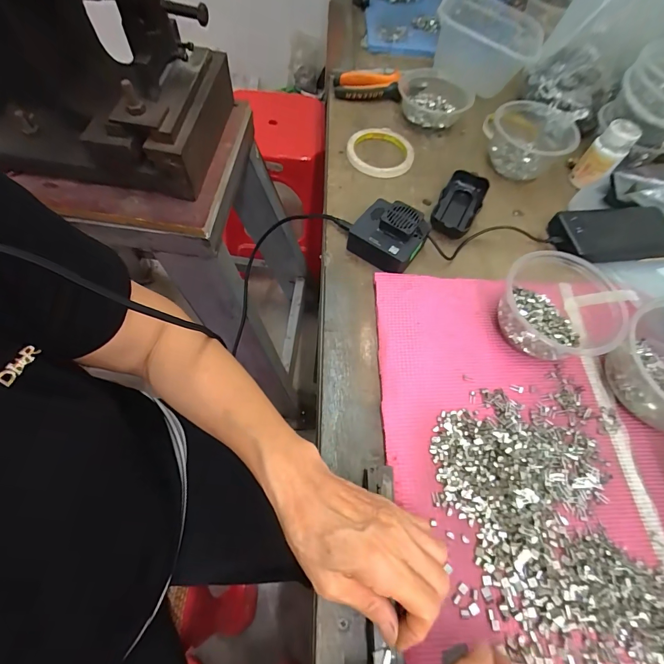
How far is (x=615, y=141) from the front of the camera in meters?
0.467

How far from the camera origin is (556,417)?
0.352 meters

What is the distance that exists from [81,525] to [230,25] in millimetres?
898

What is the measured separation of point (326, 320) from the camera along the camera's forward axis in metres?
0.399

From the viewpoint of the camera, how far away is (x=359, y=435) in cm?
34.1

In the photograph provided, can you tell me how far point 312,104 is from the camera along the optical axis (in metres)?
0.875

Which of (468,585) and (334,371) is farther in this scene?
(334,371)

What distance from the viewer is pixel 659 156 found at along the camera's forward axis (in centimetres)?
51.0

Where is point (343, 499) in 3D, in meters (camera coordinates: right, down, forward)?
(0.008, 0.118, 0.252)

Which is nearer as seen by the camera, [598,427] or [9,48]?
[598,427]

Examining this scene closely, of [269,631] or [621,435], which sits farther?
[269,631]

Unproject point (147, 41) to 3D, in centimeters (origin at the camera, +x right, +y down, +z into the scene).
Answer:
(-22.3, -35.1, 43.3)

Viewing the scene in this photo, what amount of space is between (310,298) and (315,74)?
35.62 inches

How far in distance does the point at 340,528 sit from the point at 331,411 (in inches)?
5.07

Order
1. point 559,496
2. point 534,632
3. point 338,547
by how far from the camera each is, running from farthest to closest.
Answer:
point 559,496, point 534,632, point 338,547

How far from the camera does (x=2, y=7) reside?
0.382 meters

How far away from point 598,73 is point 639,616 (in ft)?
2.227

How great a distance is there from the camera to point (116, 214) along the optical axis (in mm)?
485

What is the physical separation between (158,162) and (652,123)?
25.43 inches

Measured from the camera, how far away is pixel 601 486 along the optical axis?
0.324m

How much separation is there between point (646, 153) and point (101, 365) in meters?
0.725

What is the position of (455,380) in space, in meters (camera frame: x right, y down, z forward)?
(0.126, 0.049, 0.365)

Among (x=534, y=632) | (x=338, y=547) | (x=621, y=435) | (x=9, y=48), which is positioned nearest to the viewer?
(x=338, y=547)
